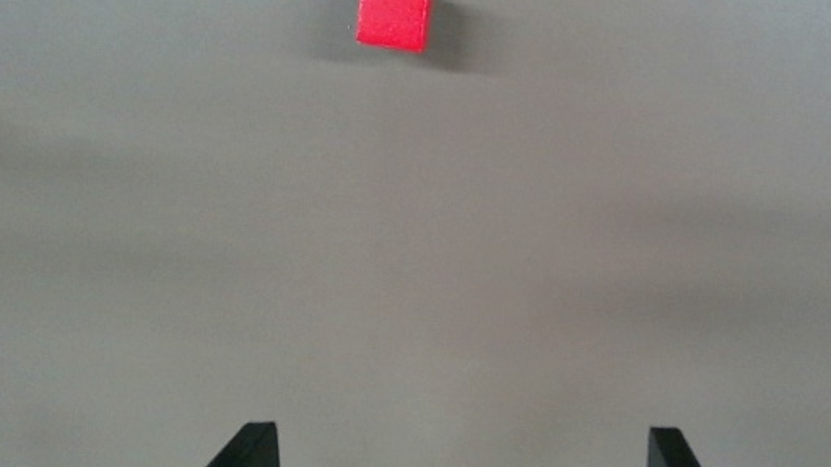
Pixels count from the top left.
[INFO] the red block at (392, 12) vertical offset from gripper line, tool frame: 173 millimetres up
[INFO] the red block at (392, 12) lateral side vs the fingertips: left
